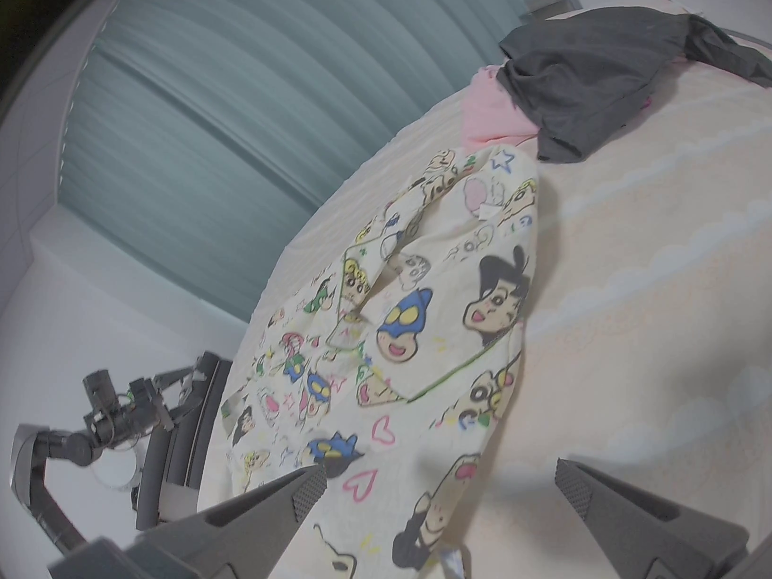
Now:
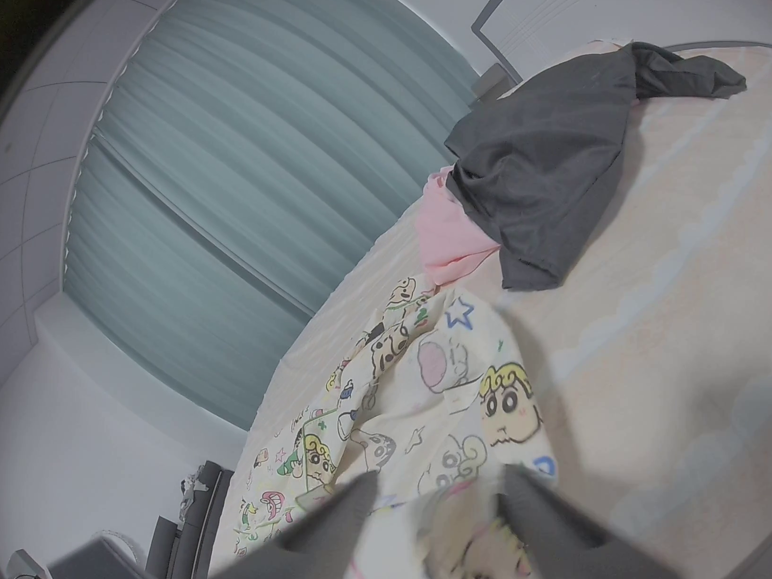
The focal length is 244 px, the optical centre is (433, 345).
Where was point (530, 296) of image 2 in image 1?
[558, 166]
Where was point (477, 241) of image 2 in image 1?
[517, 125]
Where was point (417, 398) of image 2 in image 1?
[458, 221]
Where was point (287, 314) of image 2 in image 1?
[296, 205]
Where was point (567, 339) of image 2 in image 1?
[581, 189]
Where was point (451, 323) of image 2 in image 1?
[494, 166]
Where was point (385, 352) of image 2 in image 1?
[436, 185]
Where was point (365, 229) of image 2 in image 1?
[389, 123]
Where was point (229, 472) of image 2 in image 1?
[228, 360]
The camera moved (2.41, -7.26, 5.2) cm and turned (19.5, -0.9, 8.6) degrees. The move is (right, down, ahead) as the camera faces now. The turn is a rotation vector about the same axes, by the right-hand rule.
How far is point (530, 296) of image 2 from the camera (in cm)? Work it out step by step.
Match in image 1: (558, 166)
Lens distortion: too large to triangulate
Estimated depth ≈ 16.2 cm
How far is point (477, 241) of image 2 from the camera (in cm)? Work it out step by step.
Match in image 1: (517, 125)
Lens distortion: too large to triangulate
Estimated depth ≈ 22.7 cm
